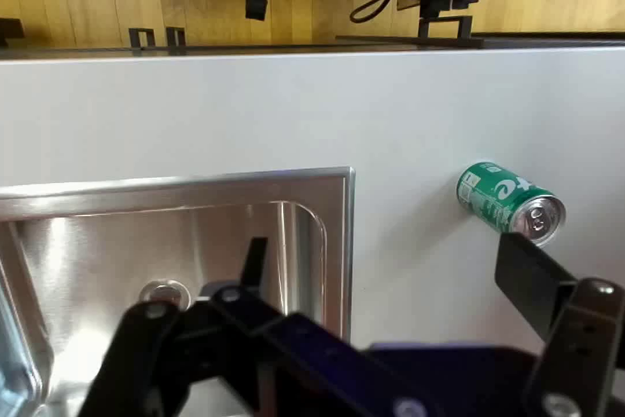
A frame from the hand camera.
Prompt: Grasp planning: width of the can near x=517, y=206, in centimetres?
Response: 5.7 centimetres

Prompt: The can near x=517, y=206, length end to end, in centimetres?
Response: 10.8 centimetres

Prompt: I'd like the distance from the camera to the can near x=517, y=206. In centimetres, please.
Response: 38.0 centimetres

